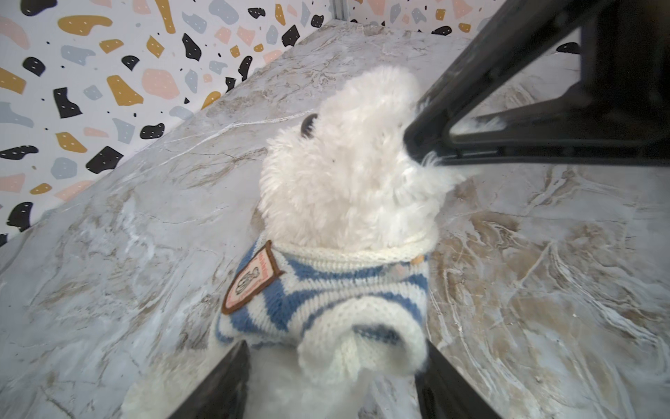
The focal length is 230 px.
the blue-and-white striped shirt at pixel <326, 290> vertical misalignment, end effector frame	up: 2.2cm
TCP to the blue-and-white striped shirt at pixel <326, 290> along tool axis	1.1cm
